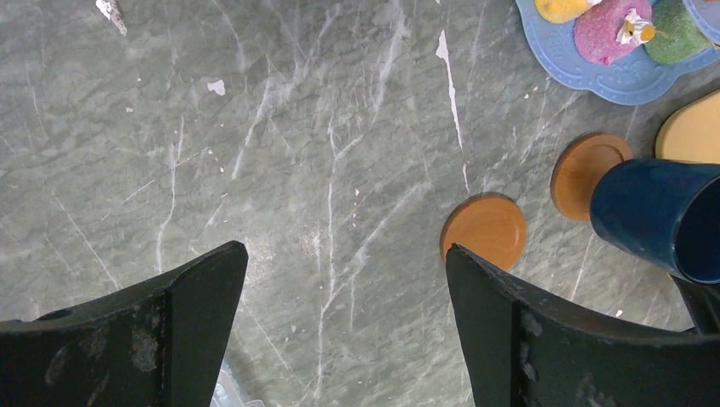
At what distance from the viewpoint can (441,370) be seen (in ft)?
1.334

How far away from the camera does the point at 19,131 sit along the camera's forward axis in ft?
0.818

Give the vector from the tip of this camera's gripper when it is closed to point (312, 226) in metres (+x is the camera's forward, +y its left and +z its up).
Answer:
(0.170, 0.034, -0.001)

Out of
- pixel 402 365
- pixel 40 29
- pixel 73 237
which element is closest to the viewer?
pixel 40 29

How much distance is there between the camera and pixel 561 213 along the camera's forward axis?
1.215ft

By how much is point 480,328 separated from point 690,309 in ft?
1.073

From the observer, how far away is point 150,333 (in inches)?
3.23

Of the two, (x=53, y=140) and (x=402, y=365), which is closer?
(x=53, y=140)

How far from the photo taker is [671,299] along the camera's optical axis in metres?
0.456

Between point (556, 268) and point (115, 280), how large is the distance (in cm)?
42.6

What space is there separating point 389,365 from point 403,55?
0.305m

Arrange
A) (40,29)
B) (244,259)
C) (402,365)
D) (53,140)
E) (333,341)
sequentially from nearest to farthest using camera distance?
1. (244,259)
2. (40,29)
3. (53,140)
4. (333,341)
5. (402,365)

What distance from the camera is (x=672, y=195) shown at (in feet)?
0.856

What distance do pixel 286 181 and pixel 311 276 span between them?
0.093 metres

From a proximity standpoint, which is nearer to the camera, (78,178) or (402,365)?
(78,178)

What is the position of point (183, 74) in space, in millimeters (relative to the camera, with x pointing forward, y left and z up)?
(261, 125, 94)

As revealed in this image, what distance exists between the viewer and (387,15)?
0.278 metres

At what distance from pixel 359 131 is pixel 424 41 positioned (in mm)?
88

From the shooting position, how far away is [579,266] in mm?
404

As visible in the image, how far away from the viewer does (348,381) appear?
1.255 ft

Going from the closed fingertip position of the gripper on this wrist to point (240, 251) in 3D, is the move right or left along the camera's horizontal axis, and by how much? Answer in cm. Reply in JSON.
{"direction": "left", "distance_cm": 4.1}

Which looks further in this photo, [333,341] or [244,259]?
[333,341]

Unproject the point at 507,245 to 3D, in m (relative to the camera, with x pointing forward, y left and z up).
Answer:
(0.365, -0.148, -0.040)

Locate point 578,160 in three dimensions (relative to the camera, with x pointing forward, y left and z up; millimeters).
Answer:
(352, -212, 44)

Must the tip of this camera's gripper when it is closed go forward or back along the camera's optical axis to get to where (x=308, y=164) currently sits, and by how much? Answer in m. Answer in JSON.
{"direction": "forward", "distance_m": 0.152}

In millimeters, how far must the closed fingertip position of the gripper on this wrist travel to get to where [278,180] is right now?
166
